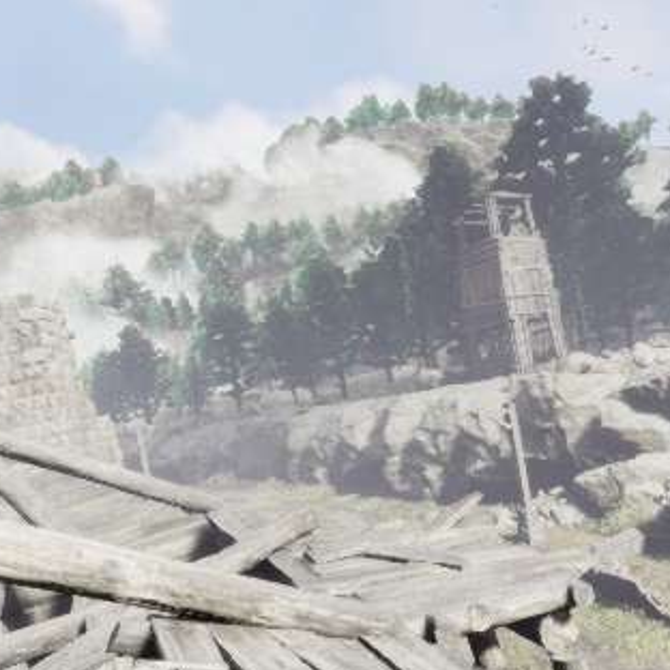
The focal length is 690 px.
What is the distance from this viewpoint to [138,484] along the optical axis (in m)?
14.6

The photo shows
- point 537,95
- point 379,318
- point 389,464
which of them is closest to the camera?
point 389,464

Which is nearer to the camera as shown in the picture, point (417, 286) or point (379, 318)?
point (417, 286)

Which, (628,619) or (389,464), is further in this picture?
(389,464)

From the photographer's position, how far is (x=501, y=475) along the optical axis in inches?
1065

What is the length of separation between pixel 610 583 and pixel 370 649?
43.6 ft

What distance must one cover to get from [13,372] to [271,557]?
13846 millimetres

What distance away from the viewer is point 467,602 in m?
7.23

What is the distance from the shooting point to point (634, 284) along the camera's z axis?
4452cm

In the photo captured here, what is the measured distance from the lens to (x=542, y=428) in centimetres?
2553

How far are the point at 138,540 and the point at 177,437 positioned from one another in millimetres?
45453

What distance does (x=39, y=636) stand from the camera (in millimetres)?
9804

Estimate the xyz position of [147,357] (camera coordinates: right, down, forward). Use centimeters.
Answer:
(-1815, 274, 7317)

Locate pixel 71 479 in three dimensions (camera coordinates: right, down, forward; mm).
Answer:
(-5053, 2953, 14367)

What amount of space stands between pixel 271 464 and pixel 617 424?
82.2 feet

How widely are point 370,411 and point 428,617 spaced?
31.6 metres

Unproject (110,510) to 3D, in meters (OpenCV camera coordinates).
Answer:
(-4.41, 3.62, 14.50)

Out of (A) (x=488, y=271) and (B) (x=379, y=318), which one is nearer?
(A) (x=488, y=271)

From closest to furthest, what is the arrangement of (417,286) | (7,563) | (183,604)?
1. (7,563)
2. (183,604)
3. (417,286)

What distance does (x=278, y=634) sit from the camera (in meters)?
5.76

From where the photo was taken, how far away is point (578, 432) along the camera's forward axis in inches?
982

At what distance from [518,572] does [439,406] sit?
2370 centimetres

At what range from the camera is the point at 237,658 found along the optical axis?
187 inches
